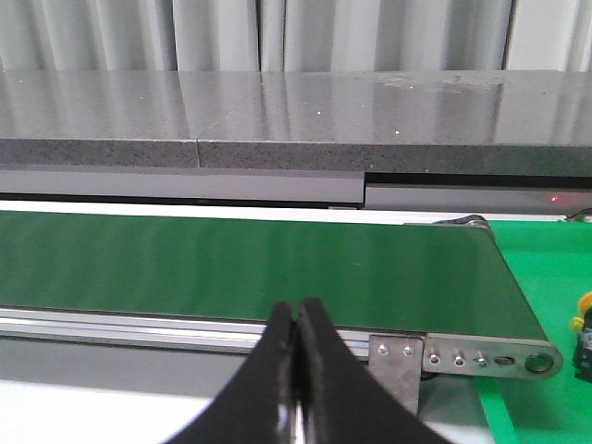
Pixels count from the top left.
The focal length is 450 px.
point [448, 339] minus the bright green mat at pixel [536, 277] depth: -178 mm.
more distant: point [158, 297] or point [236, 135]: Point [236, 135].
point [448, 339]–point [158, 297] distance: 200 mm.
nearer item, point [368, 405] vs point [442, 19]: Point [368, 405].
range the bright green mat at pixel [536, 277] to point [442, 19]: 839 mm.
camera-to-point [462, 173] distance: 579 mm.
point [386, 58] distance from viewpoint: 1175 mm.
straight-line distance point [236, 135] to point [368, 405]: 576 mm.
